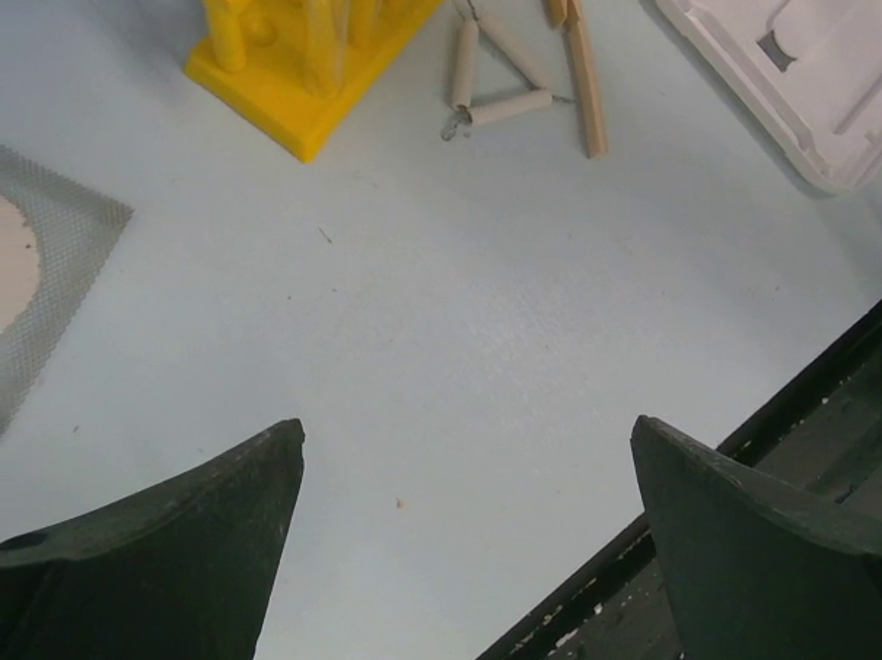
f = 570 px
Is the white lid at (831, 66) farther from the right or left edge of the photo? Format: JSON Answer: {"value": "left"}
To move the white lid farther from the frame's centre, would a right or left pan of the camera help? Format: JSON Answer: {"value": "left"}
